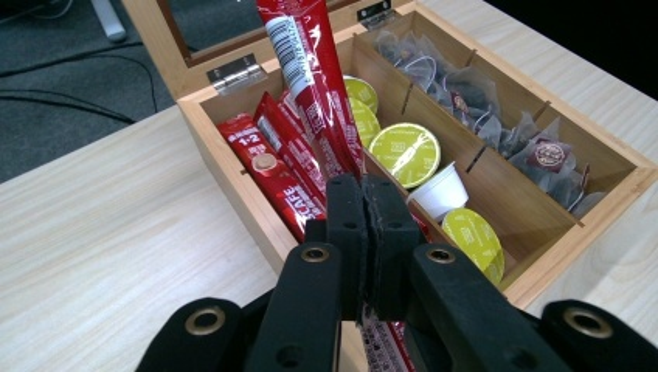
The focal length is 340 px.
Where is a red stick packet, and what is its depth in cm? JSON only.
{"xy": [286, 196], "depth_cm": 19.8}
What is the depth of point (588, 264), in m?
0.26
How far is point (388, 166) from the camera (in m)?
0.25
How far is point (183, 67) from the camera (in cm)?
22.8
